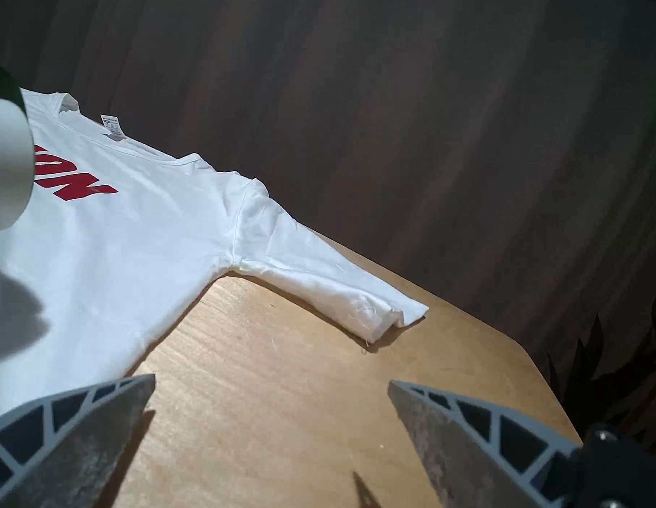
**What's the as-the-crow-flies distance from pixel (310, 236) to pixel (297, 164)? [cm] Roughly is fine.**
70 cm.

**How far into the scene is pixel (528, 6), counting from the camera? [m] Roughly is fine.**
0.82 m.

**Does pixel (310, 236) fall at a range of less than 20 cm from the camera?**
No.

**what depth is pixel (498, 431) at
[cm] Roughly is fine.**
8 cm.

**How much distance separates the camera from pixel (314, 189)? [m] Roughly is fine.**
1.03 m.

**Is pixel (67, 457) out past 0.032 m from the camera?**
Yes.

